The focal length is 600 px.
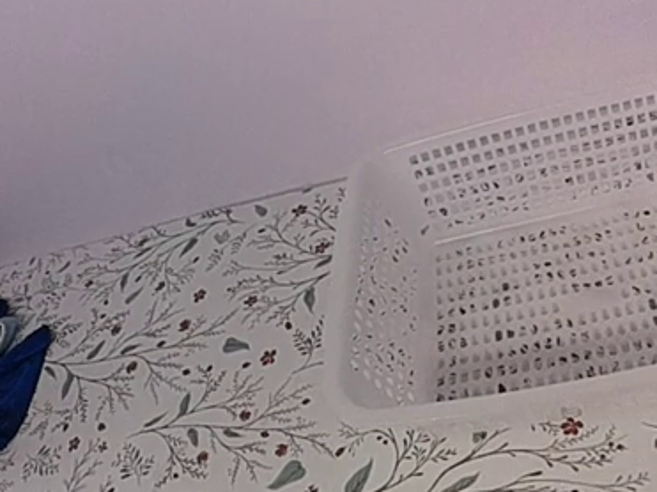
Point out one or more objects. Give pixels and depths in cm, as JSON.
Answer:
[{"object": "white plastic basket", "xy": [374, 299], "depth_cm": 44.1}]

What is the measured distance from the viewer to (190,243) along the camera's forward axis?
2.377ft

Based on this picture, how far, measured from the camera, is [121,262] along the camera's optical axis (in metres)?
0.765

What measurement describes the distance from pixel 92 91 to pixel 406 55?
354mm

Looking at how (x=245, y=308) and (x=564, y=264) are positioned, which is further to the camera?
(x=245, y=308)

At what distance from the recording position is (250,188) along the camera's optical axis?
2.365ft

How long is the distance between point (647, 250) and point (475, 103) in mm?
232

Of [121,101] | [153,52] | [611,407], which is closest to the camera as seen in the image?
[611,407]

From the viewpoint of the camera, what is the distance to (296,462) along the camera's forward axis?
1.502ft

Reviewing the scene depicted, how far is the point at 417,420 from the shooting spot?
0.326 meters

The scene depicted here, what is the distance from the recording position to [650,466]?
0.338 metres

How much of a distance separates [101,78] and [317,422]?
0.439m

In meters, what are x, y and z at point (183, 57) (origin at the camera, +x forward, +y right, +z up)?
(0.597, -0.150, 0.197)

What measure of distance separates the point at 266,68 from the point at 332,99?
75mm

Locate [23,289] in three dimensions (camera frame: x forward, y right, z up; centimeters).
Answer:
(84.2, -46.5, -6.7)

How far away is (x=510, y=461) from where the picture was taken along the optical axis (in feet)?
1.266

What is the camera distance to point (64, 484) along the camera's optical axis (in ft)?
1.754
